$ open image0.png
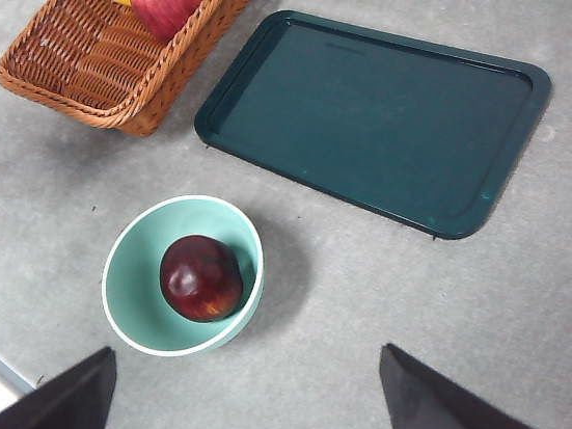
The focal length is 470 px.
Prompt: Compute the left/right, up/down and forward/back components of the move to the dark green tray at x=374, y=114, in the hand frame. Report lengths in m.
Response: 0.106 to the right, 0.034 up, 0.306 forward

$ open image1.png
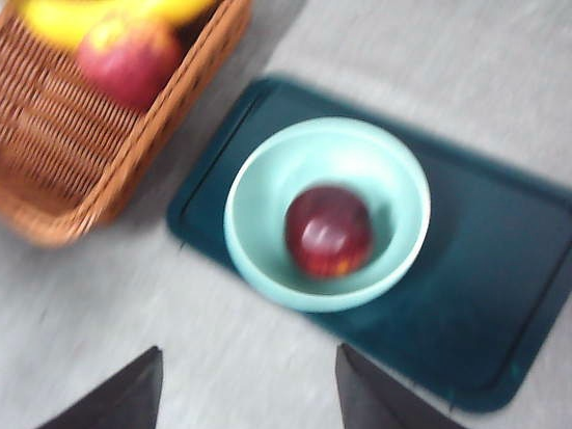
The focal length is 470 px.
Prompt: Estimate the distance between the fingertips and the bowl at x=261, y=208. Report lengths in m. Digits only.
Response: 0.206

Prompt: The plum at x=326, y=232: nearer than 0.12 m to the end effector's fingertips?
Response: no

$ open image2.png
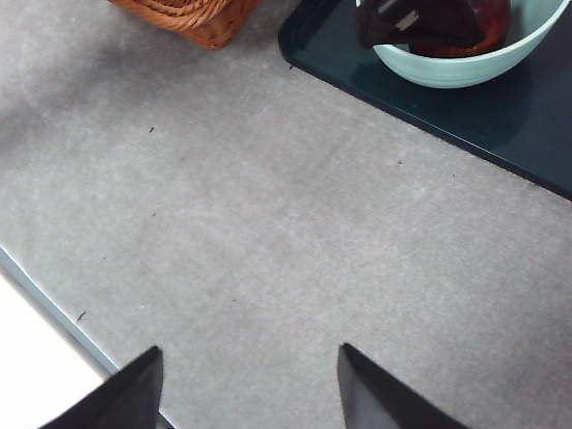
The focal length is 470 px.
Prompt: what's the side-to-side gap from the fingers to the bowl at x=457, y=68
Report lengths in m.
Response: 0.118 to the right

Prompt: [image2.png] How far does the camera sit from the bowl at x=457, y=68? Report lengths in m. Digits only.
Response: 0.266

